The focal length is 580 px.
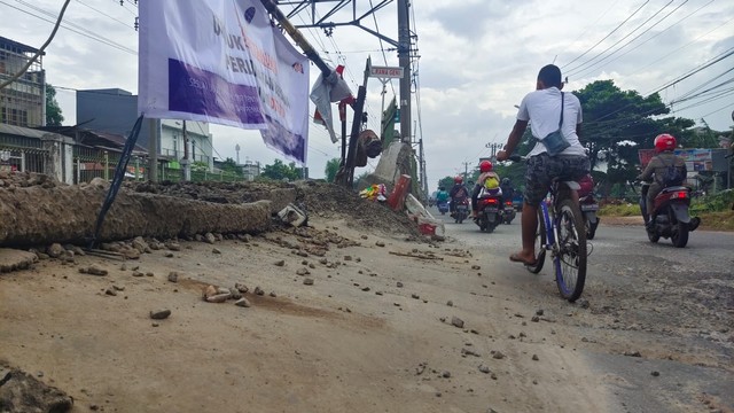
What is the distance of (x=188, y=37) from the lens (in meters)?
3.04

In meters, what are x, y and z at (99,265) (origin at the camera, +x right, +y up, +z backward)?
(-1.19, -0.26, -2.56)

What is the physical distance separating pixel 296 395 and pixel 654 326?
2.45 m

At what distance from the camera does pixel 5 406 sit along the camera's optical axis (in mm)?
1341

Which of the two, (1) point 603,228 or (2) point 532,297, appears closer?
(2) point 532,297

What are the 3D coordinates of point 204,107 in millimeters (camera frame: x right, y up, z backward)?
(-889, 544, -3154)

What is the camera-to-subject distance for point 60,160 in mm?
12961

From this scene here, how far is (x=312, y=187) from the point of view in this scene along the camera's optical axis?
8281mm

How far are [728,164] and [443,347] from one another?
28175mm

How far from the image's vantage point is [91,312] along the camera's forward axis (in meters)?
2.01

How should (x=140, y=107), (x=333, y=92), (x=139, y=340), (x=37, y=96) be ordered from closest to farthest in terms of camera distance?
(x=139, y=340) → (x=140, y=107) → (x=333, y=92) → (x=37, y=96)

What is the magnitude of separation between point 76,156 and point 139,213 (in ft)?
40.4

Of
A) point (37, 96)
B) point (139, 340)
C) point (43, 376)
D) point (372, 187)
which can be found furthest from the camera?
point (37, 96)

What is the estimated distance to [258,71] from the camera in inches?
167

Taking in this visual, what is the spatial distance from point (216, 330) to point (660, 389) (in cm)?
182

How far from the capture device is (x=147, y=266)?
9.20 feet

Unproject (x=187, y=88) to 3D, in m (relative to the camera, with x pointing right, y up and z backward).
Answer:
(-0.92, 0.60, -2.95)

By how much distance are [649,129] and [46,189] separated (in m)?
37.4

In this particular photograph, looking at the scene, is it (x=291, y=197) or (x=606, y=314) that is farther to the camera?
(x=291, y=197)

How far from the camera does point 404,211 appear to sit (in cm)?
948

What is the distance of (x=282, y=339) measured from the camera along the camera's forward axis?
7.23ft

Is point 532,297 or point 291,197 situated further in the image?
point 291,197

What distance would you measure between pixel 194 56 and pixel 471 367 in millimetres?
2115
